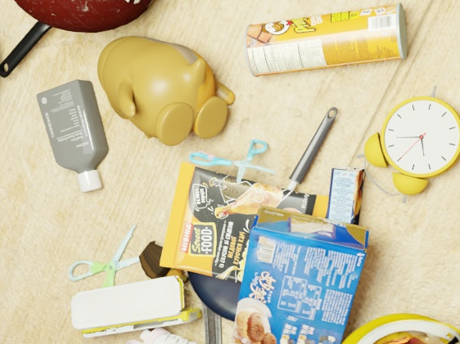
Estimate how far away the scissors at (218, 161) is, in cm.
109.0
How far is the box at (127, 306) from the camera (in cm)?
120.4
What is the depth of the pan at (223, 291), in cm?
111.4
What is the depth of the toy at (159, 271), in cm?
118.8
